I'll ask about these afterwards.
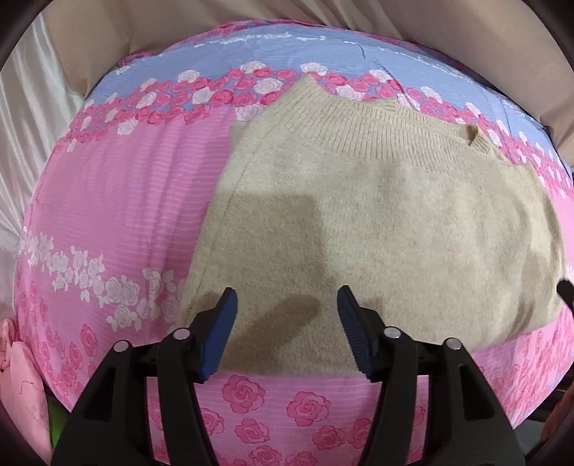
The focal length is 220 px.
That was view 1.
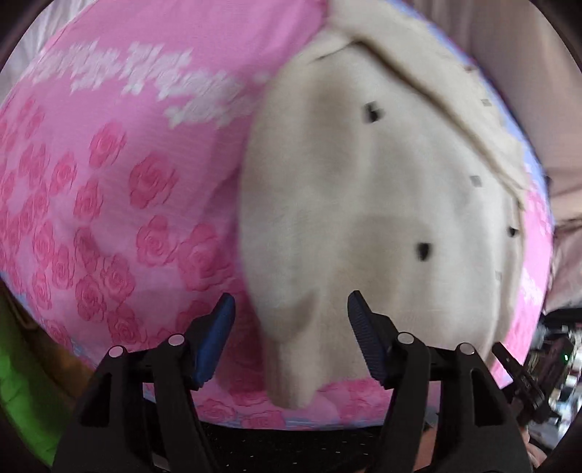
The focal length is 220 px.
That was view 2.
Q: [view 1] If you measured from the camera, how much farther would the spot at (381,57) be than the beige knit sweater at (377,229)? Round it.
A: Roughly 0.12 metres.
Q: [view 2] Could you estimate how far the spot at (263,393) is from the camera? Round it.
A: The spot at (263,393) sits about 0.13 metres away.
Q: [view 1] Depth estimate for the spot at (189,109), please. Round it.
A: About 0.23 metres from the camera.
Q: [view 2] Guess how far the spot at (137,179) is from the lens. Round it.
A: 0.12 metres from the camera.
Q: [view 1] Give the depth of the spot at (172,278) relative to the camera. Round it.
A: I'd say 0.17 metres.
